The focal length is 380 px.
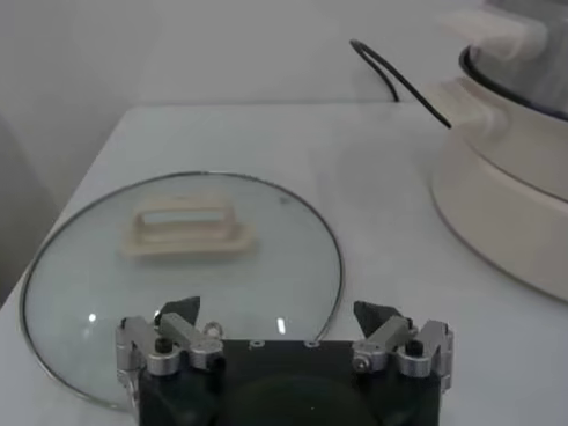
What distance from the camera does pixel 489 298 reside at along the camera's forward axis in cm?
33.6

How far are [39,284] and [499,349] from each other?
375 millimetres

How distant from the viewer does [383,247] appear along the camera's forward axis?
380 millimetres

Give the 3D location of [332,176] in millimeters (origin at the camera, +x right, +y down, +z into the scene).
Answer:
(59, -45, 475)

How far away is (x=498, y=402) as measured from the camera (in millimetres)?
265

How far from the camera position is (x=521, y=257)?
33.4 centimetres

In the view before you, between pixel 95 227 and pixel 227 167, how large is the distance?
0.581ft

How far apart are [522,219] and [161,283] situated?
305 millimetres

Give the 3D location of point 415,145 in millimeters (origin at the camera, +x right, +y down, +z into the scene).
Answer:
(182, -94, 543)

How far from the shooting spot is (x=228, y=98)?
632 mm

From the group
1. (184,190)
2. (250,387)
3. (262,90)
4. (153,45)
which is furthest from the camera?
(262,90)

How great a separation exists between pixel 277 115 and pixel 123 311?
40.9 cm

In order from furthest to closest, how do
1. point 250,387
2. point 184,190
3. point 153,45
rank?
1. point 153,45
2. point 184,190
3. point 250,387

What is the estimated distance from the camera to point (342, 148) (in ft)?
1.743

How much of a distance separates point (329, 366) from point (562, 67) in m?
0.260

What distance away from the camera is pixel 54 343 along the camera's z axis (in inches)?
10.64

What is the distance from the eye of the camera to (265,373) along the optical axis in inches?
5.65

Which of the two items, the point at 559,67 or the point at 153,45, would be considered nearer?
the point at 559,67

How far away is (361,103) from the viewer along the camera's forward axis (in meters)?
0.653

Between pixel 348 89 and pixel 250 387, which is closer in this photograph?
pixel 250 387

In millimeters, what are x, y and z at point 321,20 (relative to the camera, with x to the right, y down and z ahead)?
(54, -288, 573)

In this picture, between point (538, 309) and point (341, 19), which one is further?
point (341, 19)

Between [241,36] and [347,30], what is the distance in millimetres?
163
